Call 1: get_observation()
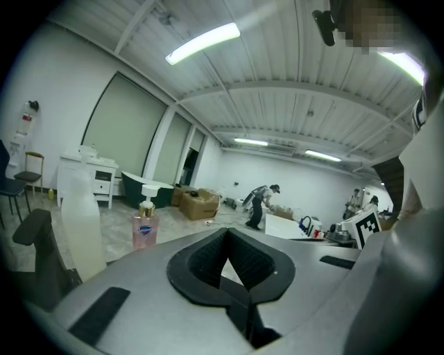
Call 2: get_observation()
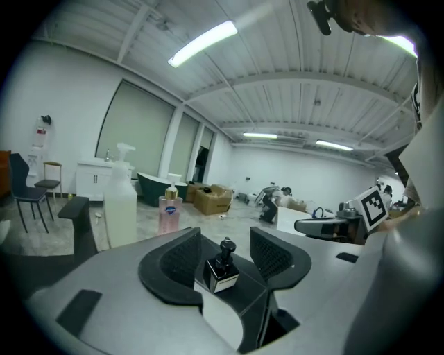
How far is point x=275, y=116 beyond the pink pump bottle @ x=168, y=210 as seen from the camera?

2.35 m

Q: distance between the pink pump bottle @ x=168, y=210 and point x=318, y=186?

4.82 m

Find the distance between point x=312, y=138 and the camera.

2.94 m

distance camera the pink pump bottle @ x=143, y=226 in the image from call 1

0.19 m

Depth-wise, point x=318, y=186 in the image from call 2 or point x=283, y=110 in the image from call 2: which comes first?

Point x=283, y=110 in the image from call 2

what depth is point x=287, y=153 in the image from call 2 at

3.97 m

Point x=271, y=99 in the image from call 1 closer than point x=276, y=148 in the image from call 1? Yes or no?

Yes

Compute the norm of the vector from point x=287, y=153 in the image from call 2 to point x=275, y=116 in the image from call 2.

1.93 m

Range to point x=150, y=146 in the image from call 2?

2.27 m

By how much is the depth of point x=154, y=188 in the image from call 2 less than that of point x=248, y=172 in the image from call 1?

2.73 m

